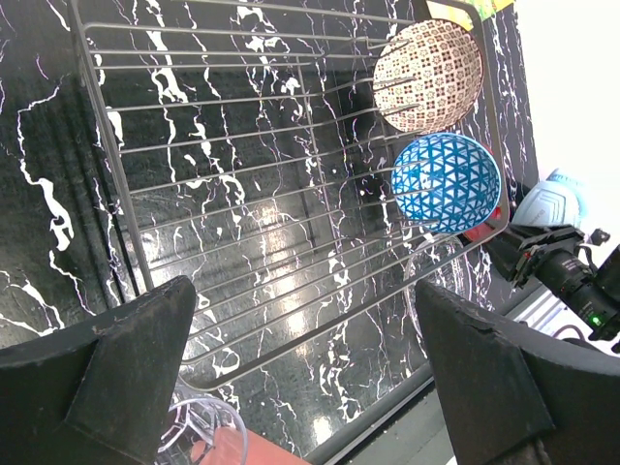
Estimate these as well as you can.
- Pixel (x=305, y=308) is less than 7.6in from camera, true?
- no
- Camera distance of pixel (x=86, y=16)? Reply in plain English.
- Somewhere near 11.1in.
- Compare the depth of pixel (x=36, y=170) and pixel (x=156, y=56); which is closer to the camera? Reply in plain English.
- Pixel (x=36, y=170) sits closer.
